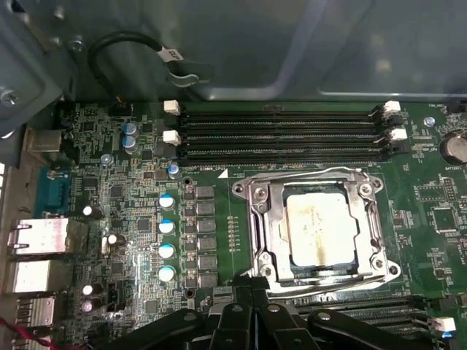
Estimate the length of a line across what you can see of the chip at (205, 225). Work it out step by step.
Physical span ≈ 1.1 cm
Edges: (197, 225), (215, 225)
Span in the image = 215 − 197 = 18 px
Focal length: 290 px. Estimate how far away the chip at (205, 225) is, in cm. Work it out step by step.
Depth = focal length × physical span / span in the image = 290 × 1.1 / 18 = 17.7 cm
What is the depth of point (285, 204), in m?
0.18
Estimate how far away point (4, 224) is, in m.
0.14
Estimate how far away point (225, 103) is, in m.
0.20
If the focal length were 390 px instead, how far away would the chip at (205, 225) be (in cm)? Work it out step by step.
Depth = focal length × physical span / span in the image = 390 × 1.1 / 18 = 23.8 cm
